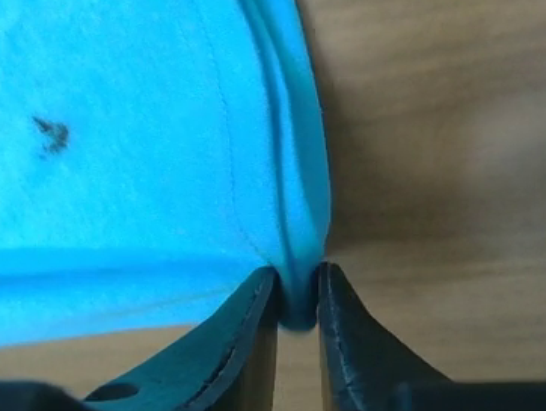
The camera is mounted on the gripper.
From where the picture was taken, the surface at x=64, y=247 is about nineteen centimetres away.
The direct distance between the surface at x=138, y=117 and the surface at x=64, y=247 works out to five centimetres.
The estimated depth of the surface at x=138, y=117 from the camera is sixteen centimetres.
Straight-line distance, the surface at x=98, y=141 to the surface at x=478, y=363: thirteen centimetres.
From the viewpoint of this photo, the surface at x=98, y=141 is seventeen centimetres away.
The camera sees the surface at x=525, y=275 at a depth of sixteen centimetres.
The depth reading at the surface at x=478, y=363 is seventeen centimetres.
